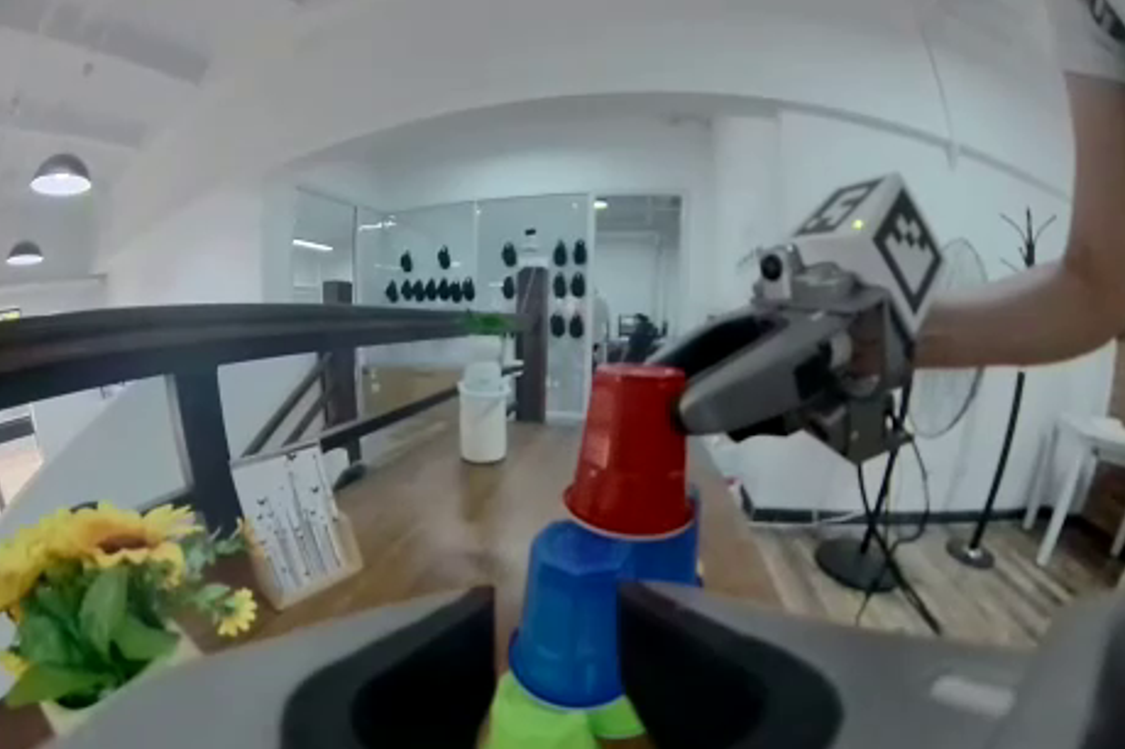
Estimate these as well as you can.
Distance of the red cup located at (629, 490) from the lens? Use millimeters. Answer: It's 167 millimeters away.
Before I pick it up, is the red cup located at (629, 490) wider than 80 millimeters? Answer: no
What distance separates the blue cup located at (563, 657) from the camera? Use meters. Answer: Maybe 0.152 meters.
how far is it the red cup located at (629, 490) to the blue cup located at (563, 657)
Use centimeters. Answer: About 8.5 centimeters.
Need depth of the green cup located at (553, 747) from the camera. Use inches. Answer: 5.4 inches.
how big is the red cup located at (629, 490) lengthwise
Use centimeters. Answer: Roughly 8.1 centimeters at its longest.
